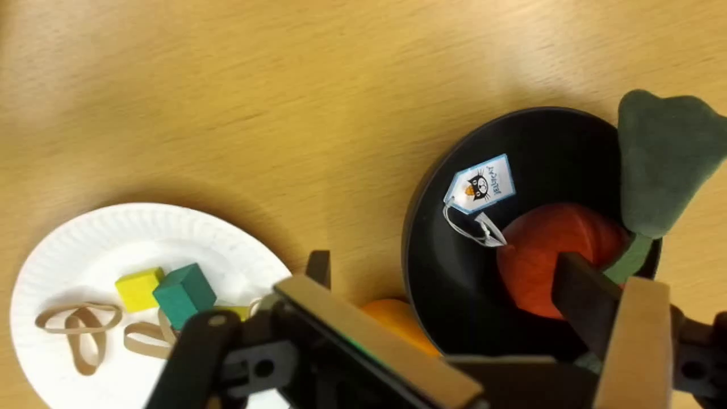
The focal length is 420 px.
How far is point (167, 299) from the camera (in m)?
0.31
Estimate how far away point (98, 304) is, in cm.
33.4
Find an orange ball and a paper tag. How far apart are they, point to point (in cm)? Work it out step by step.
Orange ball: pixel (561, 228), depth: about 26.9 cm
Paper tag: pixel (483, 185), depth: about 30.6 cm
Difference across the image: about 4.9 cm
Depth difference = 30.6 - 26.9 = 3.7 cm
Total distance = sqrt(difference across the image^2 + depth difference^2) = sqrt(4.9^2 + 3.7^2) = 6.1 cm
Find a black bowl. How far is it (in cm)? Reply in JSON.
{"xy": [559, 142], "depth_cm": 28.5}
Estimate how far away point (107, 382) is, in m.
0.35
